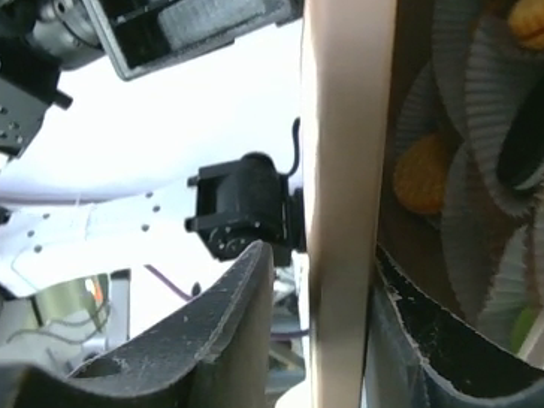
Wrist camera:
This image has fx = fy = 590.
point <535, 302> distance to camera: 200 mm.
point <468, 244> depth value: 250 mm.
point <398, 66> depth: 281 mm.
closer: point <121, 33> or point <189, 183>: Point <121, 33>.
